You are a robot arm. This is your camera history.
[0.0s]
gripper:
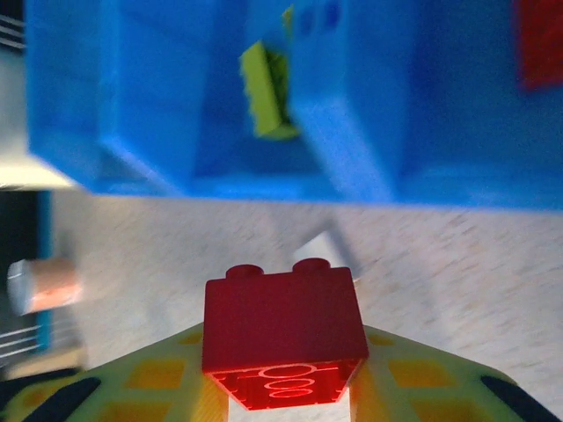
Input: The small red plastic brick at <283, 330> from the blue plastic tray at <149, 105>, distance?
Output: 20.2 centimetres
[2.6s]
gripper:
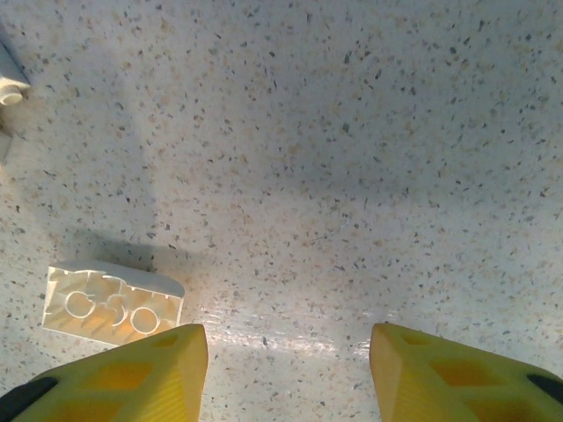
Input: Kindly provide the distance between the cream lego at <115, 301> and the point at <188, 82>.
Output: 10.9 centimetres
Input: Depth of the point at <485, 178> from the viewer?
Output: 16.3 centimetres
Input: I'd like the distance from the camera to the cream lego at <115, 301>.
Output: 15.9 centimetres
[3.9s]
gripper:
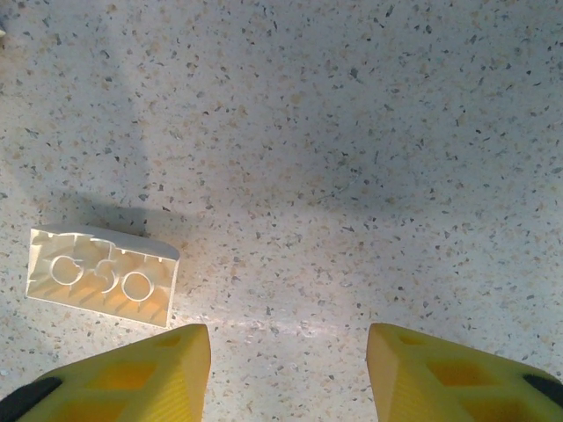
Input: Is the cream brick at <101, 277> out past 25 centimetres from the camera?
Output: nope
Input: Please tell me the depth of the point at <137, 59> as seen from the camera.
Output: 15.1 centimetres
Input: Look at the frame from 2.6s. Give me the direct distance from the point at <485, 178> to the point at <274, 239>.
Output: 10.6 centimetres
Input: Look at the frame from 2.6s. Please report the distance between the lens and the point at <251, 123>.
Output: 16.5 centimetres
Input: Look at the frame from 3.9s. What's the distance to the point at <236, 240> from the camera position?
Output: 16.2 centimetres
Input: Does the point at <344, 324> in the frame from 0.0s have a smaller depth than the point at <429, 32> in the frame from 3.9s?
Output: yep
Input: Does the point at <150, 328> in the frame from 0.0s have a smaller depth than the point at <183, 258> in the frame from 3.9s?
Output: nope
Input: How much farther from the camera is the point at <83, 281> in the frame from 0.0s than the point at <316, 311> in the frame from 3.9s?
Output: 33.2 centimetres
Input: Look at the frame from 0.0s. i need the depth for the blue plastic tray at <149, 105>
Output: 22.4 centimetres
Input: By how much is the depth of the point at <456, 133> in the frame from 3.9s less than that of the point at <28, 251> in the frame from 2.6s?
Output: 3.1 centimetres
